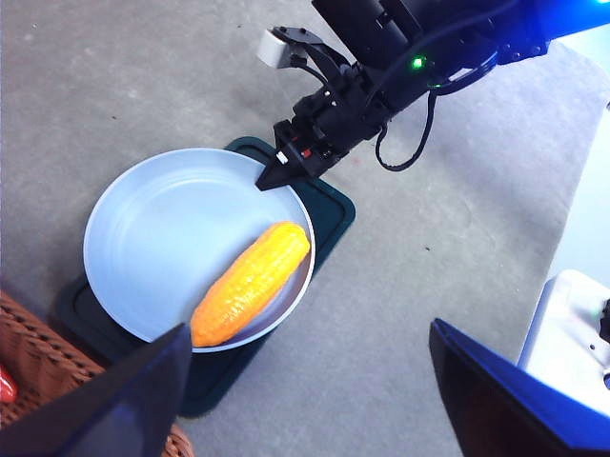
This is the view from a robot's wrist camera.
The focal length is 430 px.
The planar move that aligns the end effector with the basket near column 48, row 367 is 7 inches left and 5 inches down.
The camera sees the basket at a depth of 12 inches.
